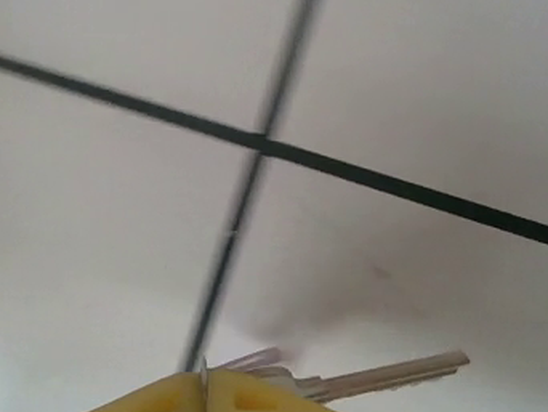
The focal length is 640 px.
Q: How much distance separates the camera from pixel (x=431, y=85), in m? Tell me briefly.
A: 0.148 meters from the camera.
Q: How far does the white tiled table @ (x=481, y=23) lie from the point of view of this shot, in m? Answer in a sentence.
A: The camera is 0.147 meters from the white tiled table @ (x=481, y=23).
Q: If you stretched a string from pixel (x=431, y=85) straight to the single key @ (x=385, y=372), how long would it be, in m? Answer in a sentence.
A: They're about 0.066 meters apart.
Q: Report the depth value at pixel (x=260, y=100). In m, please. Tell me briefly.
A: Roughly 0.151 meters from the viewpoint.
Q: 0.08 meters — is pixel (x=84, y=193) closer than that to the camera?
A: no
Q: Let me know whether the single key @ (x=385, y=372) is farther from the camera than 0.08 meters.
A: yes
